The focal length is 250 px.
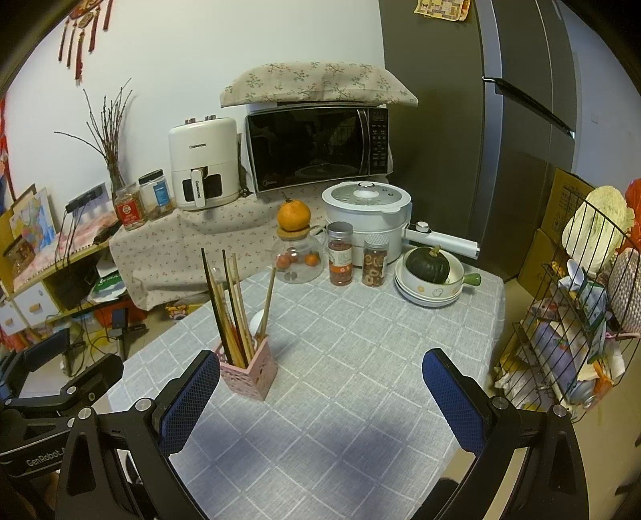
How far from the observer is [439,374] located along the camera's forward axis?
0.09 metres

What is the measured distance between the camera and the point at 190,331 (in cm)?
50.0

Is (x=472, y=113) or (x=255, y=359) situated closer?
(x=255, y=359)

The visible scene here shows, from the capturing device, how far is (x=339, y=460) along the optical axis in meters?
0.29

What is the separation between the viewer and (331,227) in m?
0.53

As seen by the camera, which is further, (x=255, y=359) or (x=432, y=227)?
(x=432, y=227)

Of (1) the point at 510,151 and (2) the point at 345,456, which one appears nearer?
(2) the point at 345,456

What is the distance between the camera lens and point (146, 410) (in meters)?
0.06

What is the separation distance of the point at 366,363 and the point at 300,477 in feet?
0.77

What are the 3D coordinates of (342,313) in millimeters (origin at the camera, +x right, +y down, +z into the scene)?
(44, 69, 531)

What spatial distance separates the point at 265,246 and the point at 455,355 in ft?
2.18

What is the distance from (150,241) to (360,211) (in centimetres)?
67.2

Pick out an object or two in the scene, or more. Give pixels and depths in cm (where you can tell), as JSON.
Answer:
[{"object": "green squash", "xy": [429, 277], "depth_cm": 48.4}, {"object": "white cooker", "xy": [367, 216], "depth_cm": 54.4}, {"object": "holder", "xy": [248, 370], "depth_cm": 31.4}, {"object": "wire rack", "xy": [577, 320]}, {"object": "chopsticks", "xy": [222, 310], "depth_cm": 35.6}, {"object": "microwave", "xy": [317, 148], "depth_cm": 65.7}]

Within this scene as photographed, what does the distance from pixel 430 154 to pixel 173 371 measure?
101.4cm

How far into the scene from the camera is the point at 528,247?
828 millimetres

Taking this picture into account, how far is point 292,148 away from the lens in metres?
0.64

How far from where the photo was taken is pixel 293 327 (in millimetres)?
504

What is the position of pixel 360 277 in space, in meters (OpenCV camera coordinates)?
(0.098, -0.010, 0.625)
